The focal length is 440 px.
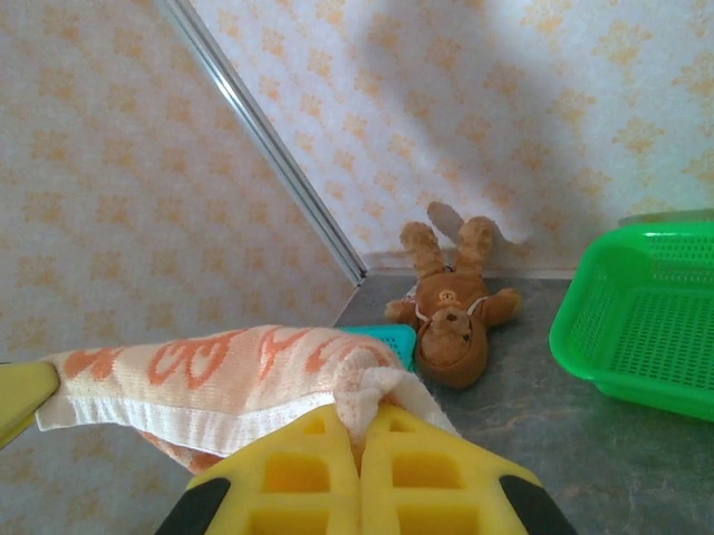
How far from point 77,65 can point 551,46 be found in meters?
0.692

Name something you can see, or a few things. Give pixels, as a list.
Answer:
- towel (213,373)

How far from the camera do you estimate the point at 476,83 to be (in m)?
0.623

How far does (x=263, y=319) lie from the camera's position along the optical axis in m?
0.922

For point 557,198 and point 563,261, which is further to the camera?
point 563,261

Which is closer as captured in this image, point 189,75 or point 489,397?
point 489,397

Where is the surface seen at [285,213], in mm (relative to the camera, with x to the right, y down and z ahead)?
(-169, -111, 965)

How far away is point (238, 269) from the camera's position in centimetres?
87.9

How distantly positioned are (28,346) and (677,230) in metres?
0.921

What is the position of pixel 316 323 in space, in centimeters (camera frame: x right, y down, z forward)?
(-10.7, 14.2, 103.1)

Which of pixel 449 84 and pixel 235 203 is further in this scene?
pixel 235 203

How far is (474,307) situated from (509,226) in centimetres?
17.7

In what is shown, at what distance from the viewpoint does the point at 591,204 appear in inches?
26.20

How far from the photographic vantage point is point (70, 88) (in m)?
0.664

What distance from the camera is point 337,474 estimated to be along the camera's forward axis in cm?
6.6

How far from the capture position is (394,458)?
7.0 cm

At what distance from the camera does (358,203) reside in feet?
3.106
